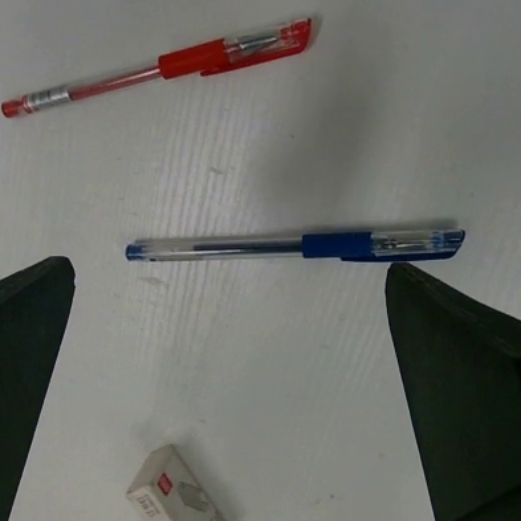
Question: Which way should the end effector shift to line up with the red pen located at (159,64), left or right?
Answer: To bring the tool in line with the red pen located at (159,64), nudge it left.

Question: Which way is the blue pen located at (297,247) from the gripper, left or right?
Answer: The side of the gripper that the blue pen located at (297,247) is on is the right.

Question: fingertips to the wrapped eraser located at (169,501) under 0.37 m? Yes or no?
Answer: yes

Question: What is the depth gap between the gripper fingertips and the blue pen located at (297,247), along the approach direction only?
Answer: For the fingertips to be even with the blue pen located at (297,247), the arm must advance 1.9 in.

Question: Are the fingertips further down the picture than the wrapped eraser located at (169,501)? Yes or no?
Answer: No.

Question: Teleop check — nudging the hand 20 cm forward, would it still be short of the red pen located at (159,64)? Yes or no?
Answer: no

